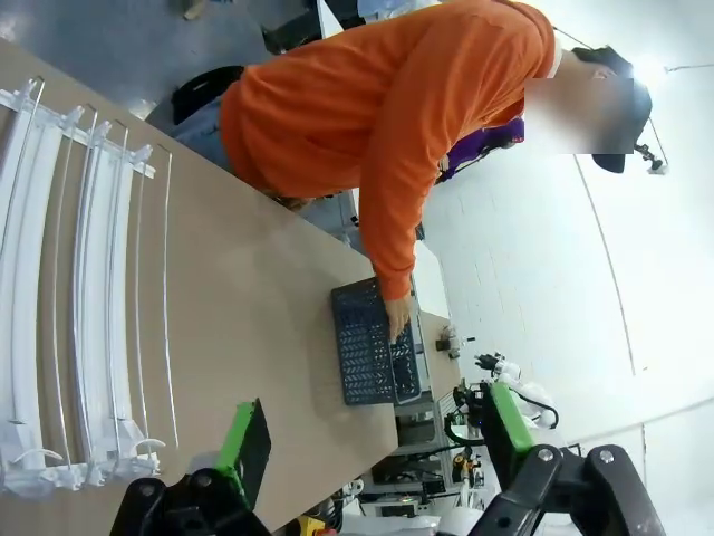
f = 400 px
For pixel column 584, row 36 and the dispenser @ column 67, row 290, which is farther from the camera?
pixel column 584, row 36
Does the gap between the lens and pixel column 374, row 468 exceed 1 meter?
yes
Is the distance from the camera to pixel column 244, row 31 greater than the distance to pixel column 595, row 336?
no
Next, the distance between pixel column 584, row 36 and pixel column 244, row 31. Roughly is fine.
approx. 4.1 meters
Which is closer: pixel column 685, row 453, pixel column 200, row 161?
pixel column 200, row 161
